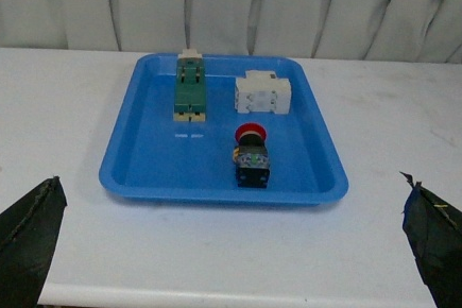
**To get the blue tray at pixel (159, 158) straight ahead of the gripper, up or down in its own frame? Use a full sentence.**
In gripper coordinates, pointing straight at the blue tray at pixel (159, 158) requires the gripper to move down.

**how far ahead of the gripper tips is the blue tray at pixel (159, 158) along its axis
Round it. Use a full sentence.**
For the fingertips to be even with the blue tray, the arm must advance 33 cm.

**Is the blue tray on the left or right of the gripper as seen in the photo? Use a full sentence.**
Aligning the TCP with the blue tray requires a shift to the left.

